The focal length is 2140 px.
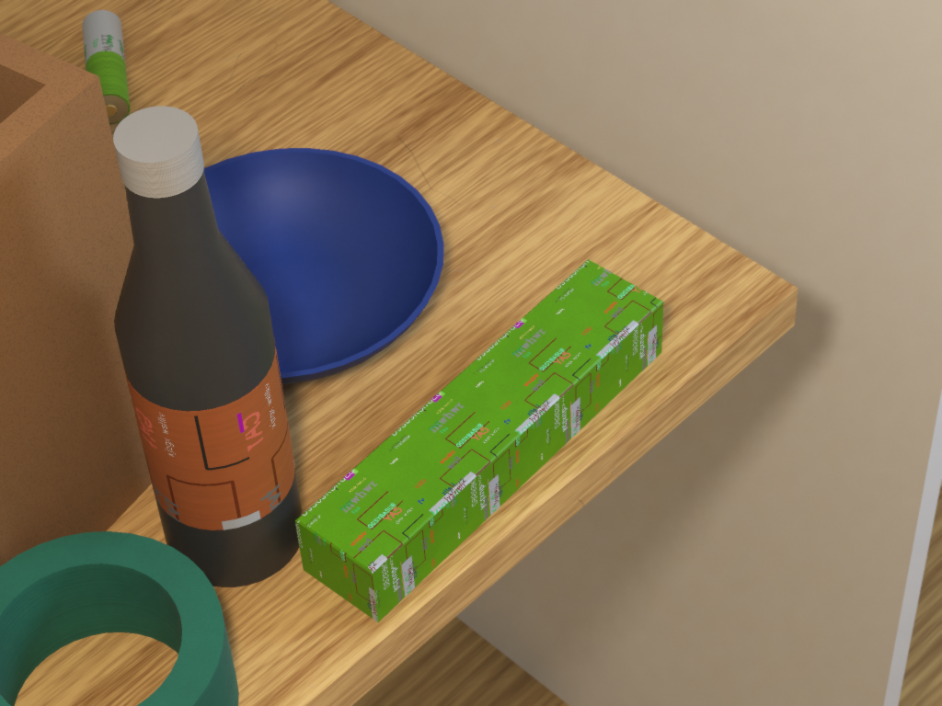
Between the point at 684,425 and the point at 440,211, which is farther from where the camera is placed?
the point at 684,425

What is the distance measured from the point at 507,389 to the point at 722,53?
1.088ft

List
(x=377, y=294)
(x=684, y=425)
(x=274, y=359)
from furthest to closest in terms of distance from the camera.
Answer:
(x=684, y=425) → (x=377, y=294) → (x=274, y=359)

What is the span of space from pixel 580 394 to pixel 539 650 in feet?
2.915

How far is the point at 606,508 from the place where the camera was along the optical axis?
5.163ft

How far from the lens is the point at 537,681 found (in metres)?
1.836

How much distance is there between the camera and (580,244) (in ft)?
3.411

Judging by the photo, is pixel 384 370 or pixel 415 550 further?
pixel 384 370

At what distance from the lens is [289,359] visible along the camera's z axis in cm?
99.1

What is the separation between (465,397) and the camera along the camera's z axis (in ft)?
3.047

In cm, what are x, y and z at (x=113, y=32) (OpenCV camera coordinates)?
(-19.0, -17.0, 113.5)

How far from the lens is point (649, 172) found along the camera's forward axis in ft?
4.247

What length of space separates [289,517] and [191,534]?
0.042 metres

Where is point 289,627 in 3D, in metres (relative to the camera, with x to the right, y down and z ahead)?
(-0.076, 0.115, 0.895)

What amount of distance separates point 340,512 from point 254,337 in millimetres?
106

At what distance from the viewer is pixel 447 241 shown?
3.429 ft

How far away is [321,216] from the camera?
41.18 inches

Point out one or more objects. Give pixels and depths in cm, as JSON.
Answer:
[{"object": "box", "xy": [479, 439], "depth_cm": 91.2}, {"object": "battery", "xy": [108, 61], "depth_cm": 111.6}]
